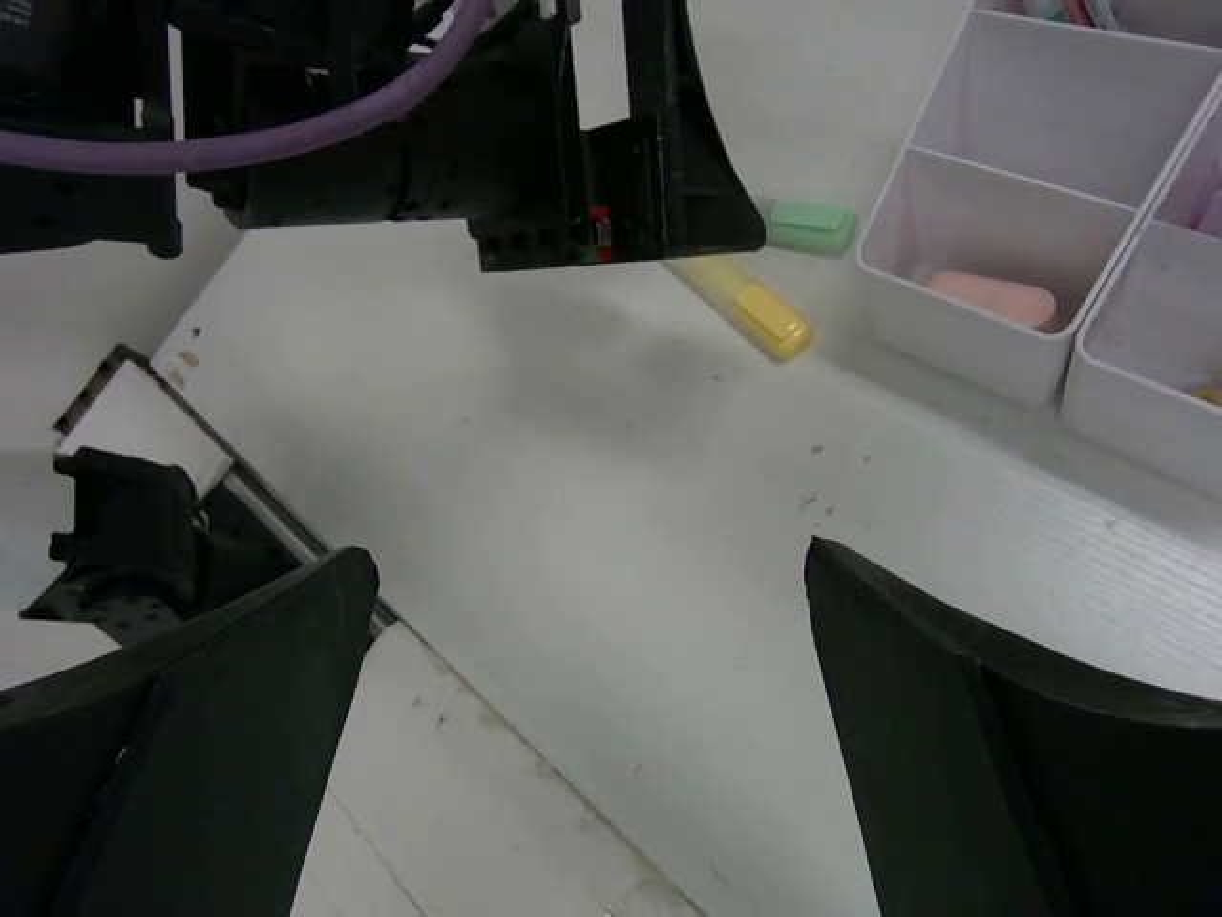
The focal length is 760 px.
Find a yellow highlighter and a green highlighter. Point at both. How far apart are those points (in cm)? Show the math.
Yellow highlighter: pixel (760, 316), depth ~ 40.2 cm
Green highlighter: pixel (799, 228), depth ~ 41.3 cm
Difference across the image ~ 5.6 cm
Depth difference = 41.3 - 40.2 = 1.1 cm
Straight-line distance = sqrt(difference across the image**2 + depth difference**2) = sqrt(5.6**2 + 1.1**2) = 5.7 cm
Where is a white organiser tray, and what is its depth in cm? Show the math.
Pixel: (1054, 128)
Edge pixels: (923, 111), (1144, 216)
Size in pixels = sqrt((1144 - 923)**2 + (216 - 111)**2) = 245 px
Real size ~ 9.8 cm
Depth = focal length * real size / size in pixels = 760 * 9.8 / 245 = 30.4 cm
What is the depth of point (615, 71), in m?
0.533
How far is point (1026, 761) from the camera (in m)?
0.070
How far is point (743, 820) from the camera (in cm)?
33.3
